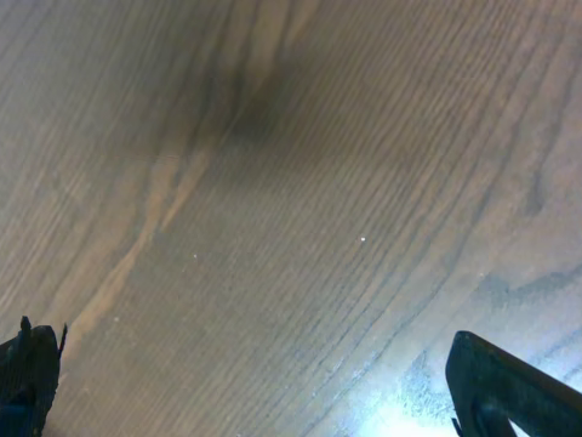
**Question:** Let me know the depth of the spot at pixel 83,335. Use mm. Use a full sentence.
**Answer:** The distance from the camera to the spot at pixel 83,335 is 287 mm.

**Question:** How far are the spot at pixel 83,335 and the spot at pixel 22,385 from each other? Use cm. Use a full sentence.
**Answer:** The vector from the spot at pixel 83,335 to the spot at pixel 22,385 has a length of 24.2 cm.

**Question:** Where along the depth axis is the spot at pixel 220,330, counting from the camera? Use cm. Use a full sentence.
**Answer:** Along the camera's viewing axis, the spot at pixel 220,330 is 26.6 cm out.

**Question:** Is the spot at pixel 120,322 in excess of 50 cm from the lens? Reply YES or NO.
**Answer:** NO

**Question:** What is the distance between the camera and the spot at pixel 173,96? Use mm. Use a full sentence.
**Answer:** Measured from the camera, the spot at pixel 173,96 is 276 mm away.

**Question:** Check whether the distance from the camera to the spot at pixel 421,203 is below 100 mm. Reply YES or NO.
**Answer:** NO

